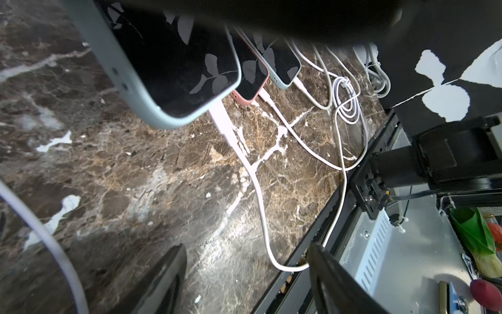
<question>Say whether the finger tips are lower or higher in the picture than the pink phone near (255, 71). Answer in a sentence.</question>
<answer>The finger tips are lower in the picture.</answer>
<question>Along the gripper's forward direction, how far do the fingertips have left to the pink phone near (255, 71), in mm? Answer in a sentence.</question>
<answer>The approach-axis offset between the TCP and the pink phone near (255, 71) is 179 mm.</answer>
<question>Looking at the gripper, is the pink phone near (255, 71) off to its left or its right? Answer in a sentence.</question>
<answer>Horizontally, the pink phone near (255, 71) is offset from the gripper to the right.</answer>
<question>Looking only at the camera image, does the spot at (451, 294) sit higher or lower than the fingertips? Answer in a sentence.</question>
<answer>The spot at (451, 294) is lower in the camera image.</answer>
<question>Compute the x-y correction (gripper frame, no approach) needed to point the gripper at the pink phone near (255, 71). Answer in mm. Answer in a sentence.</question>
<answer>In the end effector's frame, pointing the fingers straight at the pink phone near (255, 71) calls for a shift of 11 mm right and 73 mm up.</answer>
